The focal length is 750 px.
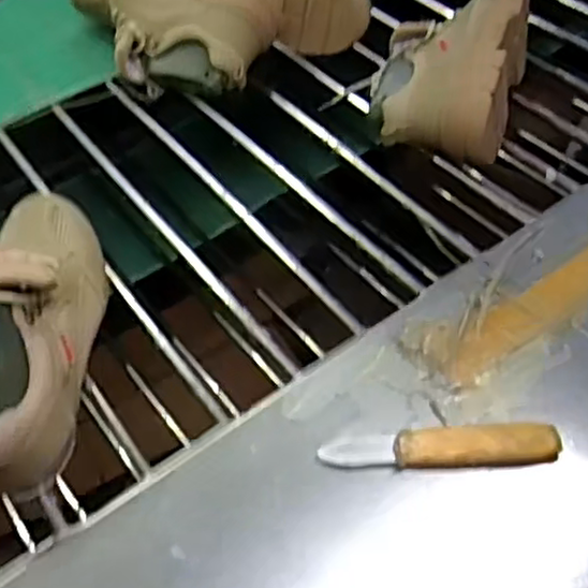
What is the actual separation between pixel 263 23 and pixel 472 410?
20.99 inches

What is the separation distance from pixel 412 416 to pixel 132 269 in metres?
0.687

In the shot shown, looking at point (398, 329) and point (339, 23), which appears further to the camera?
point (339, 23)

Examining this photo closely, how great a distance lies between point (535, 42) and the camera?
58.59 inches

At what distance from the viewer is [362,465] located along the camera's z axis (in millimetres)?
523

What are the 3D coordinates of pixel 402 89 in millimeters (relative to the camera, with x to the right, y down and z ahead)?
(112, -210, 766)

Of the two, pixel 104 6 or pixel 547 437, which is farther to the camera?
pixel 104 6

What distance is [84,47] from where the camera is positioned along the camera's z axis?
952mm

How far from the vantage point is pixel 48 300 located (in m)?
0.585

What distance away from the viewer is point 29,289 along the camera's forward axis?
0.555 meters

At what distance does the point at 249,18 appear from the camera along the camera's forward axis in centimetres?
85.9

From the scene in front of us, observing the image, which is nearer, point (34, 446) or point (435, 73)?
point (34, 446)

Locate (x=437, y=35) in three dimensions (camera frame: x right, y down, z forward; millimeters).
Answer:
(155, -279, 802)

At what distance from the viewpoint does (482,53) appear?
746 millimetres

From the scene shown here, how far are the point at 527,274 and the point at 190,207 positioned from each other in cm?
69.6

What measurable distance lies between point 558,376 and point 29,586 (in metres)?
0.393

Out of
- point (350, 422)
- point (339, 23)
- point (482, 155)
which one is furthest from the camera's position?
point (339, 23)

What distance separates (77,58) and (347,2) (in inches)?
13.64

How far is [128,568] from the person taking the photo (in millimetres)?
487

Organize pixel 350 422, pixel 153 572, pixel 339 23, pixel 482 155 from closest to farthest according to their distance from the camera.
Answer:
pixel 153 572
pixel 350 422
pixel 482 155
pixel 339 23

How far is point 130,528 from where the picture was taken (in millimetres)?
501

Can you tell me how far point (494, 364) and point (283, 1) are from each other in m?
0.563

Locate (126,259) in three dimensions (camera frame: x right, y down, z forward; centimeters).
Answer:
(-25.6, -5.3, 114.3)
